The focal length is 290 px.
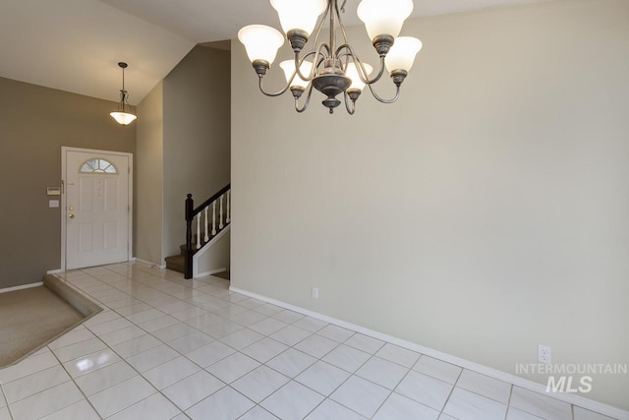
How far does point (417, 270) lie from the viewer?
2.58 m

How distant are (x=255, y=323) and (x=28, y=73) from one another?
4.93 m

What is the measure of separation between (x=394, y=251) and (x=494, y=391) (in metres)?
1.23

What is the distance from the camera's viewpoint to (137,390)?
2.02 m

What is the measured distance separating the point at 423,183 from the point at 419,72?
3.14ft

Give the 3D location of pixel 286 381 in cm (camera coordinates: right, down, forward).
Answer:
(-21, 127, 216)

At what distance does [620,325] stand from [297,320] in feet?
8.47

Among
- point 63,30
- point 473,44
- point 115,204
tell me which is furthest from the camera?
point 115,204

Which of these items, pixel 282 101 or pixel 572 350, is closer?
pixel 572 350

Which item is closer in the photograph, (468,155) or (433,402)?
(433,402)

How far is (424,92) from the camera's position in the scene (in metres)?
2.50

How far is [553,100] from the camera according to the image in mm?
2031

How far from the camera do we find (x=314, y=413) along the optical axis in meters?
1.85

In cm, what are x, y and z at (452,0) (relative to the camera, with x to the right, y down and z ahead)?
(106, -161, 224)

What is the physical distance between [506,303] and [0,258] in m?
6.43

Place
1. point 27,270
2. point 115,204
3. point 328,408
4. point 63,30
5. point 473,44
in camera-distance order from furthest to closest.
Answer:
point 115,204, point 27,270, point 63,30, point 473,44, point 328,408

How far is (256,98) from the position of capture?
12.1 ft

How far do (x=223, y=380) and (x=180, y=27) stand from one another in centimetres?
386

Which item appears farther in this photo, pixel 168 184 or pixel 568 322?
pixel 168 184

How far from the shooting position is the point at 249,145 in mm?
3773

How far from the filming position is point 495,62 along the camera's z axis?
2.21m

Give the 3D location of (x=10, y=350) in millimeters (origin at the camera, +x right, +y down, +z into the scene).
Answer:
(-2862, 1322, 2740)

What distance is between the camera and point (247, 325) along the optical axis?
3.05 m
